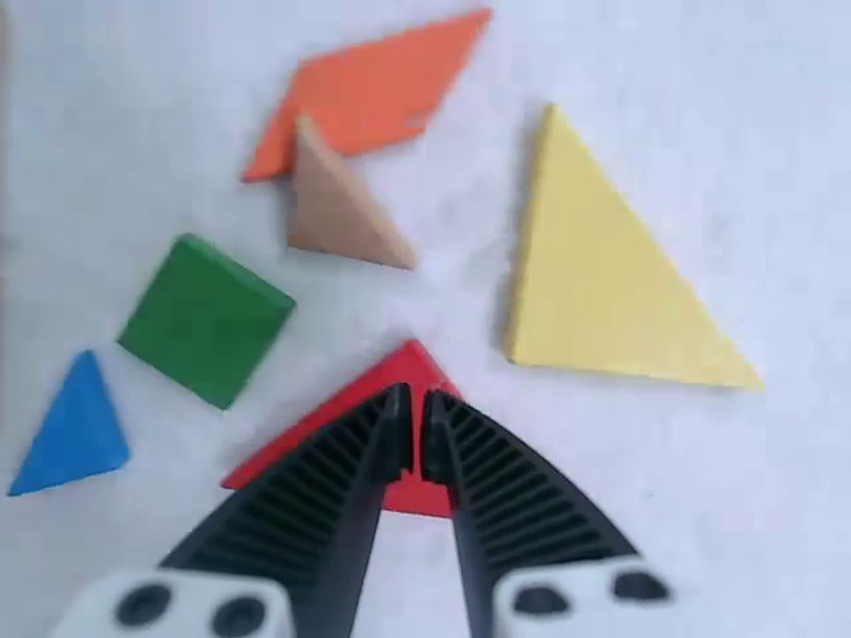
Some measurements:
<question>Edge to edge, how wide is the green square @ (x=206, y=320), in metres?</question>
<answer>About 0.034m</answer>
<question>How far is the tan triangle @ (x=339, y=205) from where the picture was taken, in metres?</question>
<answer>About 0.155m</answer>
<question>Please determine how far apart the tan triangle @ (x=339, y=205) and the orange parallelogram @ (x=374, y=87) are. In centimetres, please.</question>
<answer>About 3.2cm</answer>
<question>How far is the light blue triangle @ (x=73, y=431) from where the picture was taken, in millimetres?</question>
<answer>About 169mm</answer>
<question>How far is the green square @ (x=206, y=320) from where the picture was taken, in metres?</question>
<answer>About 0.158m</answer>
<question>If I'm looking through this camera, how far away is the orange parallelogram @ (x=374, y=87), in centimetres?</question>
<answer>About 15.5cm</answer>
